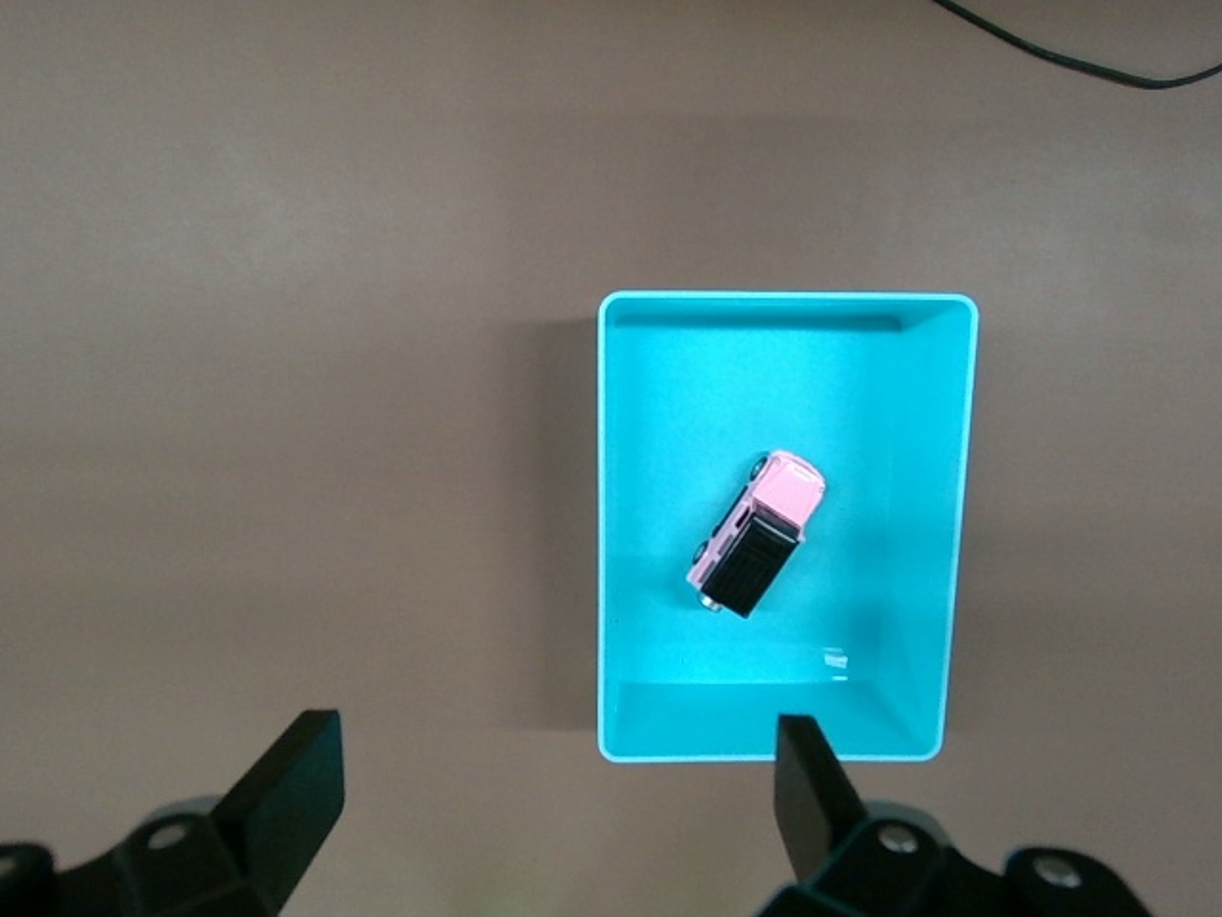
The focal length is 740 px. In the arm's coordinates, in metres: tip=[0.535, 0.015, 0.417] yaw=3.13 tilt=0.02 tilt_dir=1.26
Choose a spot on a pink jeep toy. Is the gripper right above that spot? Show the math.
Pink jeep toy: pixel (736, 564)
Spot straight below the gripper: (597, 487)
Gap right in the picture ≈ 0.101 m
Gap up in the picture ≈ -0.069 m
Picture right, in the arm's axes = (cos(yaw), sin(yaw)) = (cos(3.13), sin(3.13)) = (-1.000, 0.012)
Picture up, in the arm's axes = (-sin(yaw), cos(yaw)) = (-0.012, -1.000)
Move = gap right * picture right + gap up * picture up = 0.101 * (-1.000, 0.012) + (-0.069) * (-0.012, -1.000) = (-0.100, 0.070) m
Goal = tip + move = (0.535, 0.015) + (-0.100, 0.070) = (0.435, 0.085) m
Length of the move = sqrt((-0.100)^2 + 0.070^2) = 0.122 m
Lined up (within 0.02 m)? 0.122 >= 0.02, so no
